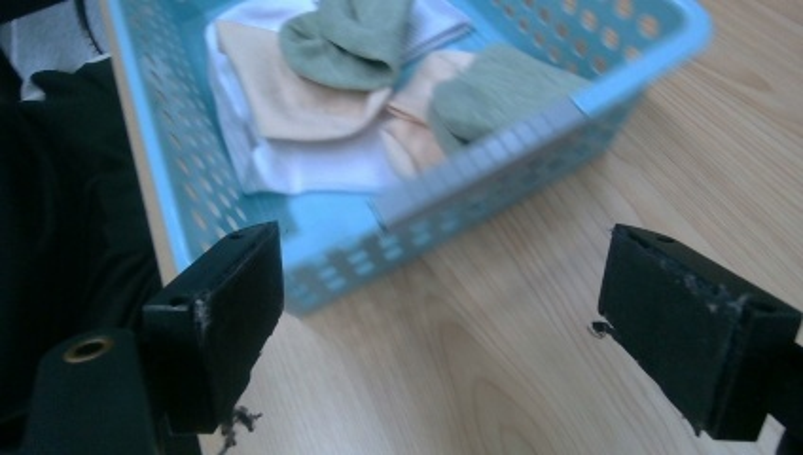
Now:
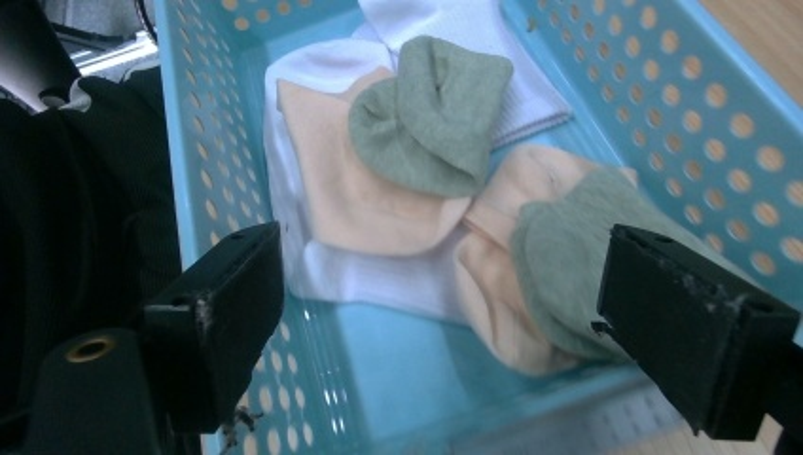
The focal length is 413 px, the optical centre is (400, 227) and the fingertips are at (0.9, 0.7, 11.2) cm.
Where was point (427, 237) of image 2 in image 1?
[357, 122]
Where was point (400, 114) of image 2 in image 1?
[324, 32]
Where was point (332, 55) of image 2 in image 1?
[263, 7]
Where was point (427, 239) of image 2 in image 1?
[357, 124]
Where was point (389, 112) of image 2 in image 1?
[314, 33]
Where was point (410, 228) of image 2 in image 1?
[342, 120]
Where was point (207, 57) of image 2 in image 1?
[155, 24]
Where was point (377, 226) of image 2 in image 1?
[314, 120]
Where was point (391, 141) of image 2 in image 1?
[318, 54]
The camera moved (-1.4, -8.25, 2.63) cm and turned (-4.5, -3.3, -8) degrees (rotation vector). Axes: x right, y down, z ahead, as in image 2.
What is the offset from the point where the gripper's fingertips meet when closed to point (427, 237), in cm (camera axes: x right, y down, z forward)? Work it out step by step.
In image 1: (357, 122)
Lens distortion: small
With the camera's turn undone = (357, 122) rotated by (4.5, 3.3, 8) degrees = (398, 84)
Parallax in y = 84 − 237 = -153 px
Pixels from centre = 84 − 227 = -143 px
Depth = (focal length × move down − pixels from centre × move ahead) ÷ parallax = (413 × (-8.25) − (-143) × 2.63) ÷ (-153) = (-3407.25 − (-376.09)) ÷ (-153) = -3031.16 ÷ (-153) = 19.8 cm
Right of the camera = (x − centre x) × depth ÷ focal length = (427 − 400) × 19.8 ÷ 413 = 1.3 cm
Down from the camera = (y − centre y) × depth ÷ focal length = (237 − 227) × 19.8 ÷ 413 = 0.5 cm
From the fingertips = (right, down, depth) − fingertips = (1.3, 0.5, 19.8) − (0.9, 0.7, 11.2) = (0.4, -0.2, 8.6) cm
Between the fingers? no
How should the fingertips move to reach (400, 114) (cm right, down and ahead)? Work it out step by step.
In image 1: (324, 32)
Lens distortion: small
With the camera's turn undone = (324, 32) rotated by (4.5, 3.3, 8) degrees = (377, -15)
Parallax in y = -15 − 114 = -129 px
Pixels from centre = -15 − 227 = -242 px
Depth = (focal length × move down − pixels from centre × move ahead) ÷ parallax = (413 × (-8.25) − (-242) × 2.63) ÷ (-129) = (-3407.25 − (-636.46)) ÷ (-129) = -2770.79 ÷ (-129) = 21.5 cm
Right of the camera = (x − centre x) × depth ÷ focal length = (400 − 400) × 21.5 ÷ 413 = 0.0 cm
Down from the camera = (y − centre y) × depth ÷ focal length = (114 − 227) × 21.5 ÷ 413 = -5.9 cm
From the fingertips = (right, down, depth) − fingertips = (0.0, -5.9, 21.5) − (0.9, 0.7, 11.2) = (-0.9, -6.6, 10.3) cm
Between the fingers? no
